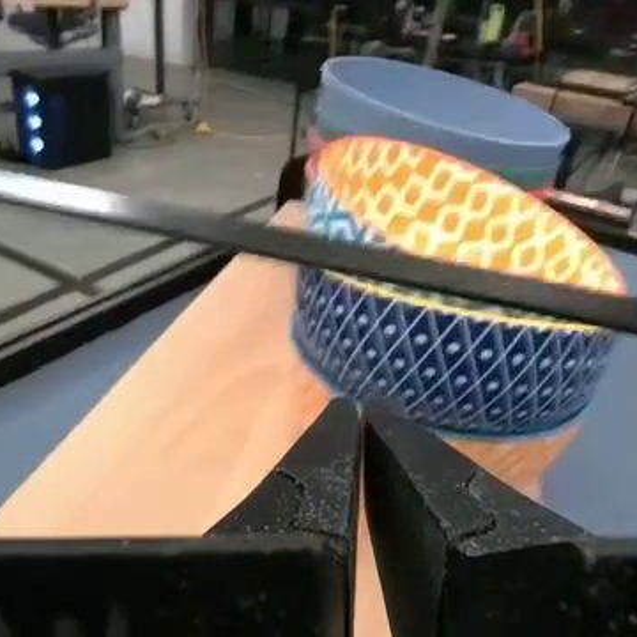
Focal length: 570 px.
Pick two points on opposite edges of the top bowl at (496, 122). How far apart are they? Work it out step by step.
Real span ≈ 14.0 cm
Edge pixels: (322, 83), (564, 145)
Apparent span = √((564 − 322)² + (145 − 83)²) = 250 px
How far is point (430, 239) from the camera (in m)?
0.244
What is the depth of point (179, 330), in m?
0.317
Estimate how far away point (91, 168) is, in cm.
282.8
